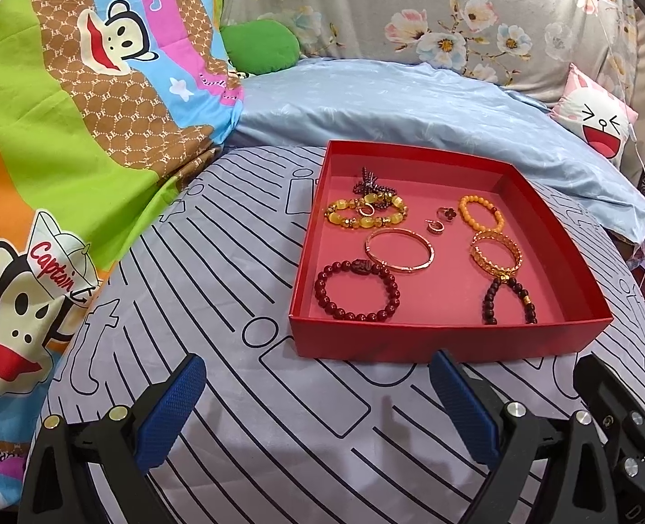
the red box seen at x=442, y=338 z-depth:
13.6 cm
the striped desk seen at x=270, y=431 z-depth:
13.9 cm
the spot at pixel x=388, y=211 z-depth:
28.1 cm
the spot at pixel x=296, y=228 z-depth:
26.5 cm
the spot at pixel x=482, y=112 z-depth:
52.7 cm
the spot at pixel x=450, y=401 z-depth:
8.5 cm
